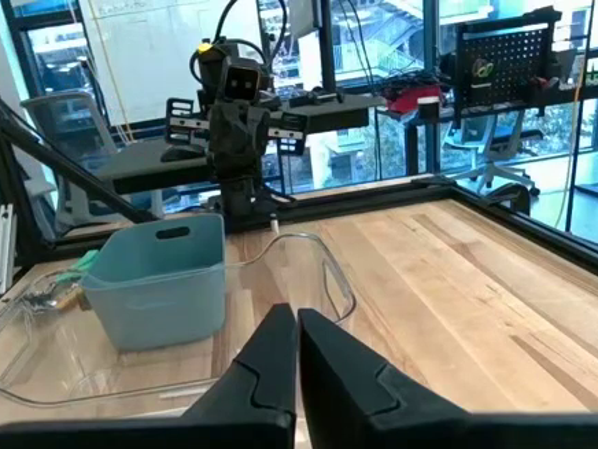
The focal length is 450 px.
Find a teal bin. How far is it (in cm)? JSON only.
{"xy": [154, 280], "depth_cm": 41.3}
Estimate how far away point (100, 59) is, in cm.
311.6
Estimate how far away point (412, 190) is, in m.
0.79
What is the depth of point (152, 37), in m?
3.08
